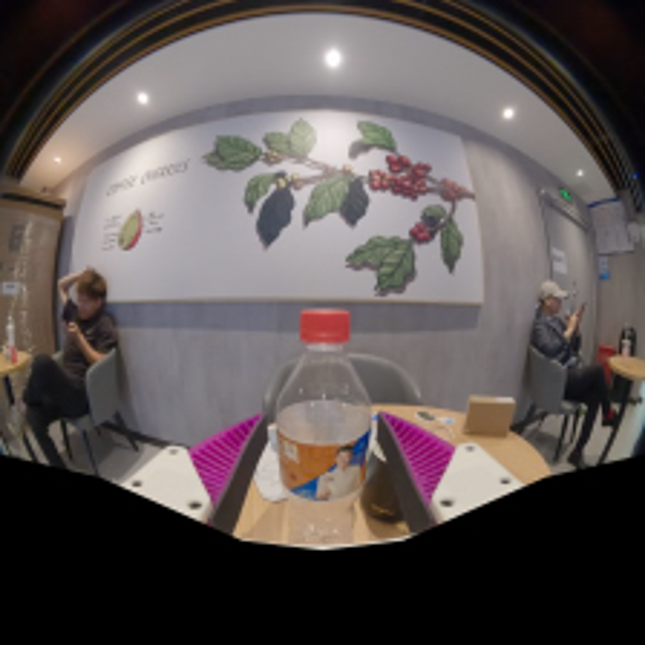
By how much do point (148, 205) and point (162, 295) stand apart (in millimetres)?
598

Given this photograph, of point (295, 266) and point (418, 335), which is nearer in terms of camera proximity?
point (295, 266)

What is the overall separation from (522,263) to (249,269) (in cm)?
181.8

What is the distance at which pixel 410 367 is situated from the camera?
1.341m

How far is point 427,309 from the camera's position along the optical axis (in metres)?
1.313

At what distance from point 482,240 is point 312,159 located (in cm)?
114.2

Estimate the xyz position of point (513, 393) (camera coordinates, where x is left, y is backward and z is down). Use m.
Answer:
(-1.445, -1.426, 0.543)

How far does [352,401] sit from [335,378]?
18mm

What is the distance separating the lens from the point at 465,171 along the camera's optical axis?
122.7cm

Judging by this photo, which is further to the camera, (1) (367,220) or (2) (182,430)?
(2) (182,430)

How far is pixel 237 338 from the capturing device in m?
1.295

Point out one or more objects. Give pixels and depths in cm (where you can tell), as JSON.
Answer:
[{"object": "red cap", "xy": [326, 326], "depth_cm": 14.8}, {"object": "dark cup", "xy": [387, 482]}, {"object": "clear plastic water bottle", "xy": [323, 413]}, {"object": "person", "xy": [79, 341]}, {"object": "wooden table", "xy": [519, 456]}]

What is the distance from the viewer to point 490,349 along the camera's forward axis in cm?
137.1

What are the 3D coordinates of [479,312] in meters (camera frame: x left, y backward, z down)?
(-0.967, -1.340, -0.054)

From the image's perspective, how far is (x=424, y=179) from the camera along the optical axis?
1223 millimetres

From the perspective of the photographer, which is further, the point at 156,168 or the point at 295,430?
the point at 156,168

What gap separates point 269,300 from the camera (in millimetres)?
1252

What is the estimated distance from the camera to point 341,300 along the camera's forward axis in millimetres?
1267
